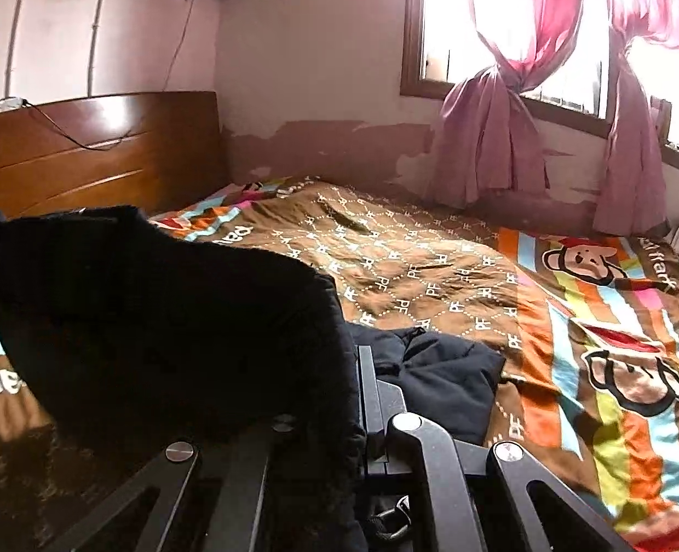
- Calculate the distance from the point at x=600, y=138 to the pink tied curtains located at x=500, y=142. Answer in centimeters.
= 46.4
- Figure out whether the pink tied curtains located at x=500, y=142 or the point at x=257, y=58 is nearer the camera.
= pink tied curtains located at x=500, y=142
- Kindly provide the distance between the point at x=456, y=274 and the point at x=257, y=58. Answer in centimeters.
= 132.7
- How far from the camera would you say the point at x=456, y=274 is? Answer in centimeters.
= 68.0
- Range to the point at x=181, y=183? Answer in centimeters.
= 126.5
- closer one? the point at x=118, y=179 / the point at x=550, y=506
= point at x=550, y=506
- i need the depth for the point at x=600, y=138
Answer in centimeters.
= 95.5
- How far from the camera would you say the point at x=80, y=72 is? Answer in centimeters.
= 72.7
